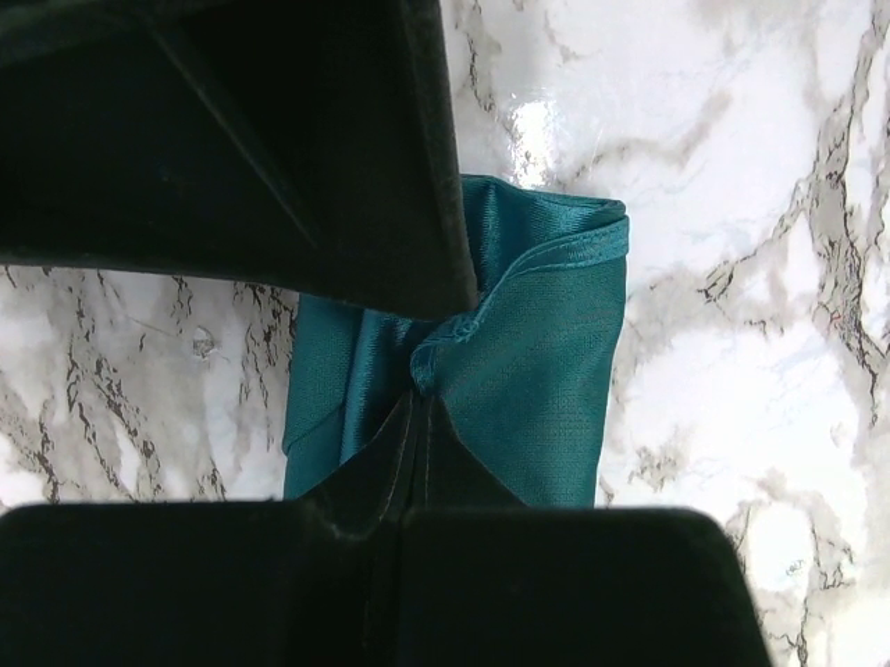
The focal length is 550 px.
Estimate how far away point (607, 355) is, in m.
0.162
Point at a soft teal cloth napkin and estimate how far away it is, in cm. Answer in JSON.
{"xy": [518, 367], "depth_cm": 15.7}
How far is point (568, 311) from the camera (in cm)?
15.5
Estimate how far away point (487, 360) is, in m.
0.155
